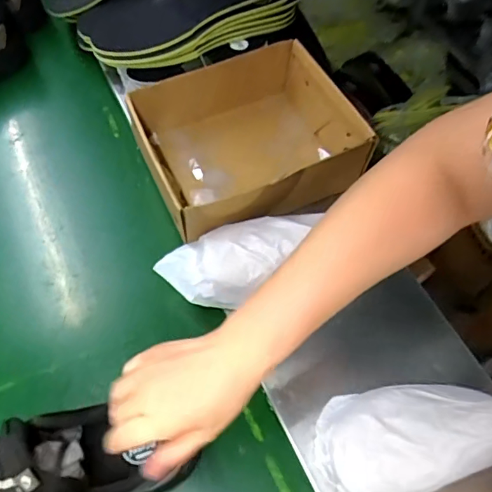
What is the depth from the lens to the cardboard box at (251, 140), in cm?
69.6
